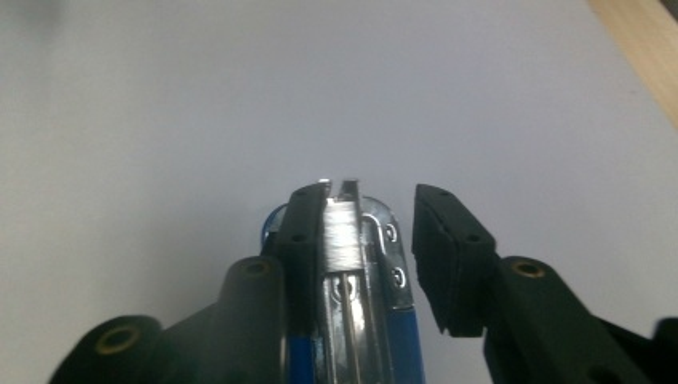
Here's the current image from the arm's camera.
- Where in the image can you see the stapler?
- column 352, row 264
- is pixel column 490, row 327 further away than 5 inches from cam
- no
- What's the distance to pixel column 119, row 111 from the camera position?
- 6.7 inches
